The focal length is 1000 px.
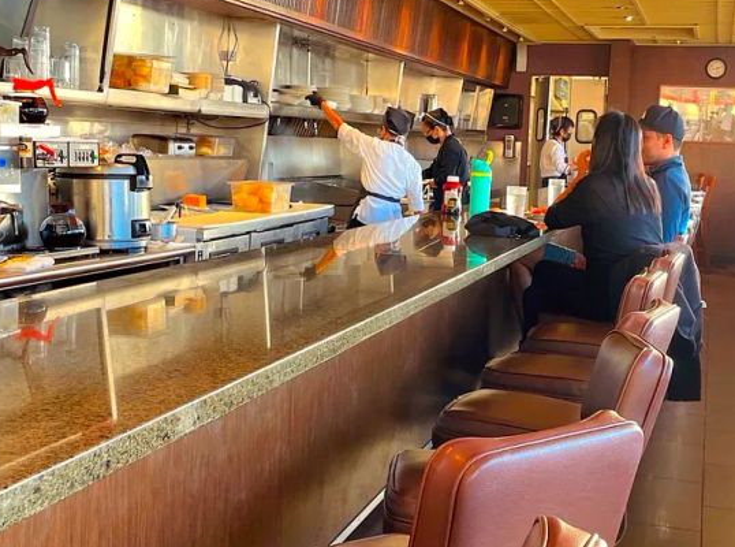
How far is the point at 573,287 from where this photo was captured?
181 inches

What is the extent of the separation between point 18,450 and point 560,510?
701 millimetres

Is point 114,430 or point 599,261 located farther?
point 599,261

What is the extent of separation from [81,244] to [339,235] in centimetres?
123

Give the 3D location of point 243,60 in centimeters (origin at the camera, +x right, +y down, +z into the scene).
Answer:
(-84, -145, 676)

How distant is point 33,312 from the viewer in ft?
7.50

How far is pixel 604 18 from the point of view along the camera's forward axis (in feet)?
37.0

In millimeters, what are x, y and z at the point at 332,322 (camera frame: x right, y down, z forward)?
(-76, 106, 2186)

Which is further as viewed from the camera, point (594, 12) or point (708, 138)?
point (708, 138)

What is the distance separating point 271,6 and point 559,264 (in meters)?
2.89

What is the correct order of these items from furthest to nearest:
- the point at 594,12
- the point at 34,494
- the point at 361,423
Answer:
the point at 594,12
the point at 361,423
the point at 34,494

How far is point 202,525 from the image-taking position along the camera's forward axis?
218cm

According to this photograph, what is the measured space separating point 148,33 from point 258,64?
2.98ft

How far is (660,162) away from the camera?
5426mm

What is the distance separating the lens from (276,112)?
685 cm

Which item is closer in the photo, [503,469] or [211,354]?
[503,469]

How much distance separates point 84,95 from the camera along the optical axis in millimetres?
4904

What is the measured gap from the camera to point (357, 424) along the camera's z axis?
126 inches

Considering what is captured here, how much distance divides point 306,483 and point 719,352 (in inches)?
211

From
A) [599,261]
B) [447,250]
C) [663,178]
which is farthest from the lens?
[663,178]

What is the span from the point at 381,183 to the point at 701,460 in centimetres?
333

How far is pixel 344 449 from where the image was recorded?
311 cm

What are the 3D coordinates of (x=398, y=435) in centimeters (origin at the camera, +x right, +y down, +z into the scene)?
(11, 59, 367)
